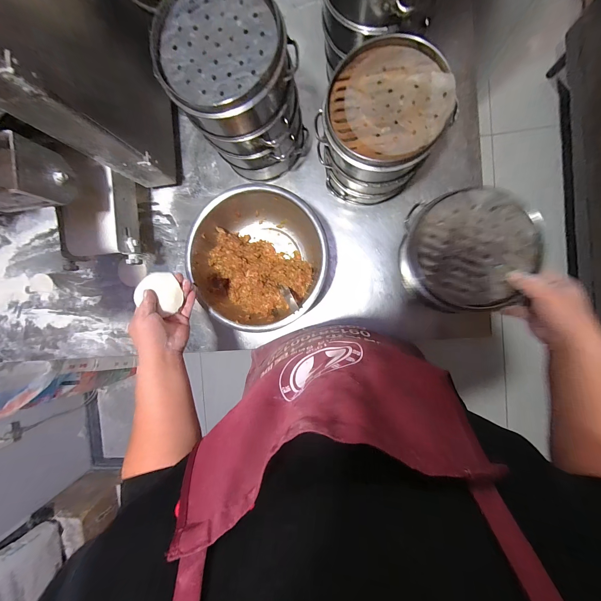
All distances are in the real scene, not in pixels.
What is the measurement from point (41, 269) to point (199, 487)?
815 millimetres

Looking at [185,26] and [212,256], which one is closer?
[185,26]

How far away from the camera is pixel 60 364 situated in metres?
1.068

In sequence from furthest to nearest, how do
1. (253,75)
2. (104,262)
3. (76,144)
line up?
(104,262) > (76,144) > (253,75)

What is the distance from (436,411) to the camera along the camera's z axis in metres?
0.231

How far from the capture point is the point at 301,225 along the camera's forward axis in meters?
0.595

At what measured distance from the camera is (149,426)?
1.200 ft

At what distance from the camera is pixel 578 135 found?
108.2 centimetres

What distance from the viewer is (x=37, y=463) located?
4.145 ft

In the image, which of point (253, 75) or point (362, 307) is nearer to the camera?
point (253, 75)

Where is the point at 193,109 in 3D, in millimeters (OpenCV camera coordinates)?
(-159, -285, 391)

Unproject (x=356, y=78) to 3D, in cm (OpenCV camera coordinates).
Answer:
(8.7, -34.9, 41.1)

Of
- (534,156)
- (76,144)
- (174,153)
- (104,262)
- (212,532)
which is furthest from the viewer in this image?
(534,156)

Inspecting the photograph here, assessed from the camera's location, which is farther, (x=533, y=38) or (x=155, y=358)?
(x=533, y=38)

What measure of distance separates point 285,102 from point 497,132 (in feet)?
5.868

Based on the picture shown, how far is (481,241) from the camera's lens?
40.3 centimetres

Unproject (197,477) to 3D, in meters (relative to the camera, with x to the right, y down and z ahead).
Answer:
(-0.084, 0.146, 0.215)

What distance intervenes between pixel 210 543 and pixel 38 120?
572 mm

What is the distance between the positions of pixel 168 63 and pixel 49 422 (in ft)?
5.445

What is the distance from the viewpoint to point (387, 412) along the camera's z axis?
0.214m

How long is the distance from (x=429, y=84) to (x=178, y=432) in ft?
2.064

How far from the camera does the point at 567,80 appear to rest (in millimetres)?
1135

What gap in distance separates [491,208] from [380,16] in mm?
338
